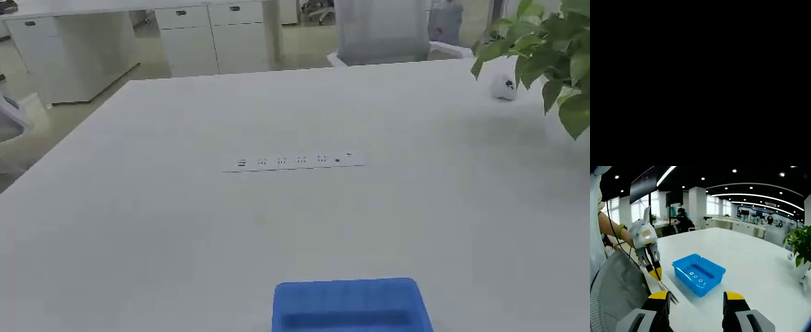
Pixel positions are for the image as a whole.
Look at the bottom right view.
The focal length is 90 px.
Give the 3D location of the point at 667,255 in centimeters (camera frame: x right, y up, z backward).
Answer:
(-19.0, -3.5, -47.0)

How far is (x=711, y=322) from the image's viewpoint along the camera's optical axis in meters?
0.15

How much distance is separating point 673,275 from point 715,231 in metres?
0.88

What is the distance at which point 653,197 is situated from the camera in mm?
3160

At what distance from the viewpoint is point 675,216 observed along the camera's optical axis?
1803 millimetres

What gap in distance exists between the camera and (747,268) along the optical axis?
0.36 meters

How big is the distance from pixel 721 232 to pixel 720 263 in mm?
688

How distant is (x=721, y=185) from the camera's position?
3.15 meters

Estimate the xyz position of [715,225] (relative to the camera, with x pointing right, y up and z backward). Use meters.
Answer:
(0.596, 0.929, -3.220)

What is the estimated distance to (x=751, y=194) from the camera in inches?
128.38

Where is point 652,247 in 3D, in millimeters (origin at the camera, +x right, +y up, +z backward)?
(-157, 5, -250)

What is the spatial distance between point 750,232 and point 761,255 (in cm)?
211.4

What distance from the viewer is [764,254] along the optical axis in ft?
1.62

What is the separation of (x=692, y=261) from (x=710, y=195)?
5616 mm

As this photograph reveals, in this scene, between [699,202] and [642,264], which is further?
[699,202]

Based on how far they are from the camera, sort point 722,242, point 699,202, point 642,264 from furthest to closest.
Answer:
point 699,202
point 722,242
point 642,264

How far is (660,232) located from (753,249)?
2.73 meters

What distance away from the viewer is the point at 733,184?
2755mm

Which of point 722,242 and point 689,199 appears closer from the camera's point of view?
point 722,242

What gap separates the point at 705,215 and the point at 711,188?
1.79m

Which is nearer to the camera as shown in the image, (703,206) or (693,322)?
(693,322)

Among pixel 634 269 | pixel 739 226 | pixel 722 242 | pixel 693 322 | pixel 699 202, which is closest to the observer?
pixel 693 322

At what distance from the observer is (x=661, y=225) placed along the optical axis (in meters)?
1.89
